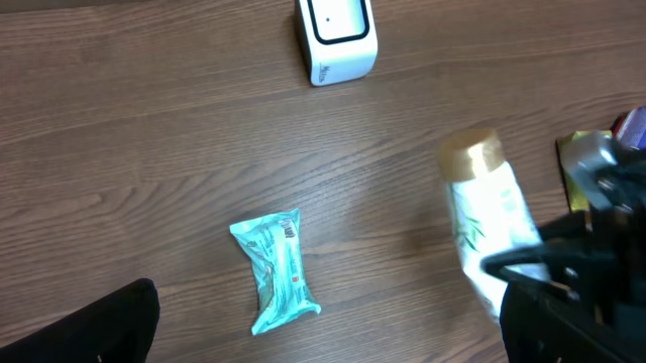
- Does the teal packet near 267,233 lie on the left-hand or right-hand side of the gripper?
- left
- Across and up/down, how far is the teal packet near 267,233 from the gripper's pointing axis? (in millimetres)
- 65 millimetres to the left, 147 millimetres down
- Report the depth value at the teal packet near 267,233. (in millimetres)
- around 379 millimetres
